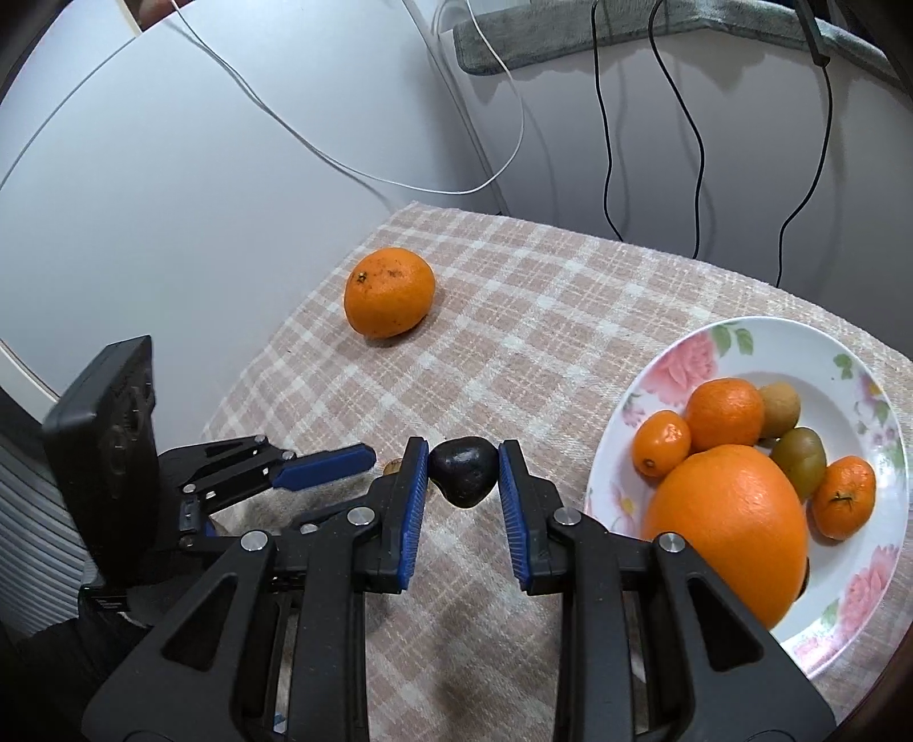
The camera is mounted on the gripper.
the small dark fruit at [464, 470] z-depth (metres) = 0.114
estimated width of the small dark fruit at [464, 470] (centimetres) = 2.4
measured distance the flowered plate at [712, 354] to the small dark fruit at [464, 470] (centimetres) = 13.0
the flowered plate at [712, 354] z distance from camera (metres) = 0.139
